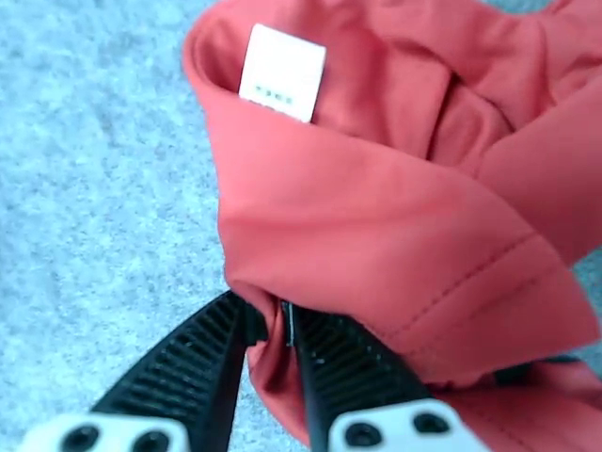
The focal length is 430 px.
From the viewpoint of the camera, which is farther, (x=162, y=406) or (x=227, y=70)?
(x=227, y=70)

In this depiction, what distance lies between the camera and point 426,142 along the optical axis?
103mm

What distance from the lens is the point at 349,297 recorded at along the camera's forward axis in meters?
0.11

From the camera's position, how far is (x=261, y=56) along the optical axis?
101mm

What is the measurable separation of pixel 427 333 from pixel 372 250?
27mm

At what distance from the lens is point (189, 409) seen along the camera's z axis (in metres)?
0.08

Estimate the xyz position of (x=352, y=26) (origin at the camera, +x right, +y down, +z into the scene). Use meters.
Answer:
(0.015, -0.045, 0.101)

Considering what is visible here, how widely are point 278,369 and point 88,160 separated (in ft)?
0.26

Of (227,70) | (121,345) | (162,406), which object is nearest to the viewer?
(162,406)

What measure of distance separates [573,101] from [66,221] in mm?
134

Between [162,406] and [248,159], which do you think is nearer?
[162,406]

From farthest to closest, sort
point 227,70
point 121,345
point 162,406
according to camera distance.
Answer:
point 121,345 > point 227,70 > point 162,406

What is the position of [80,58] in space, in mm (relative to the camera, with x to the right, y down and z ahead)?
(-52, -40, 107)

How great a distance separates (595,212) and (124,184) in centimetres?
12.1

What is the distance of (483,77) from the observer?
0.10 metres

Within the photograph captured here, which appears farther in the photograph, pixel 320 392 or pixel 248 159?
pixel 248 159

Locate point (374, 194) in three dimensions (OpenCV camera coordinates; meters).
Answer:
(0.020, -0.006, 0.102)

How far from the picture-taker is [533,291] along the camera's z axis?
10.4 cm

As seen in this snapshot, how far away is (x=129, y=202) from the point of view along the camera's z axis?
0.396ft

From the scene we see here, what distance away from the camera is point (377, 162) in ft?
0.33

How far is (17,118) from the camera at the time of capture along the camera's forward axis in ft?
0.37

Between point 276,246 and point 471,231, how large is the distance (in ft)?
0.15

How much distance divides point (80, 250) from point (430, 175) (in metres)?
0.10
